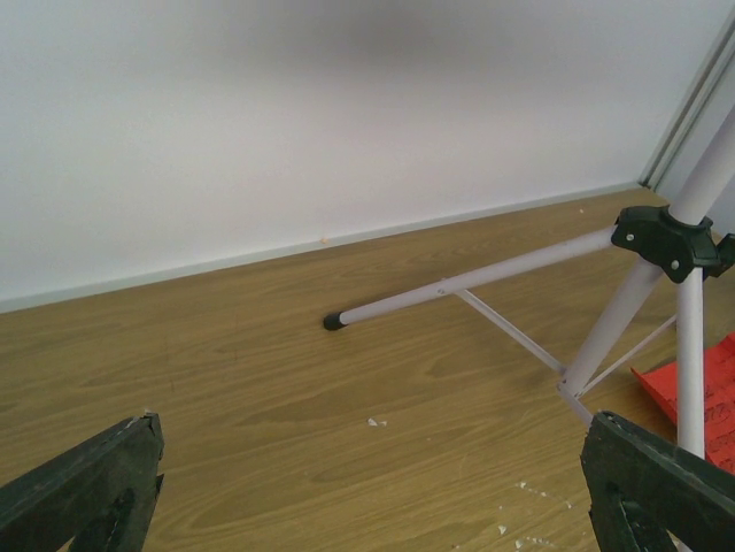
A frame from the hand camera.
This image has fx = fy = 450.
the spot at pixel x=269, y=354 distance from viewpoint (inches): 18.5
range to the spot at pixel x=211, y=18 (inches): 16.2
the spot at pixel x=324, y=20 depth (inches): 17.6
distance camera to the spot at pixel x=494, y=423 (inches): 16.9
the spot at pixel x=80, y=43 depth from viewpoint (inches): 15.1
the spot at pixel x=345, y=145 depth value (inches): 21.7
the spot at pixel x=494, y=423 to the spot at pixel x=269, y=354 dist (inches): 9.2
